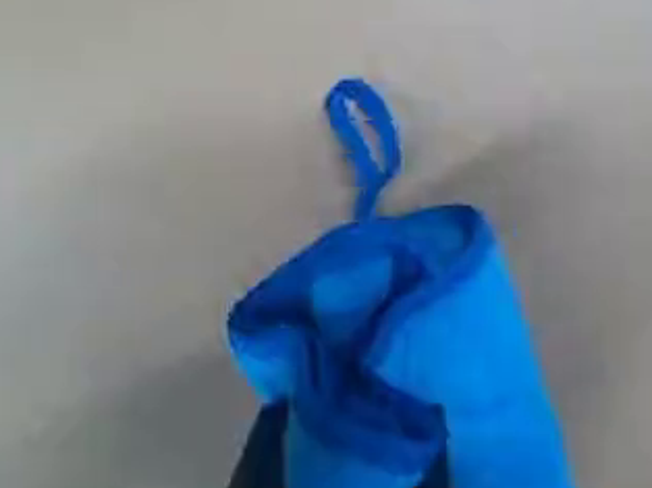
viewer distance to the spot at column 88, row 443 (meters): 0.252
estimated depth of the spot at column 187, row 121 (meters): 0.227
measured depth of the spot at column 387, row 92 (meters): 0.220
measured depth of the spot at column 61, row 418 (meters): 0.251
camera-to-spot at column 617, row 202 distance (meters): 0.220
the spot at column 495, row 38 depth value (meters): 0.214
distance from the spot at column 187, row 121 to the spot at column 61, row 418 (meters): 0.098
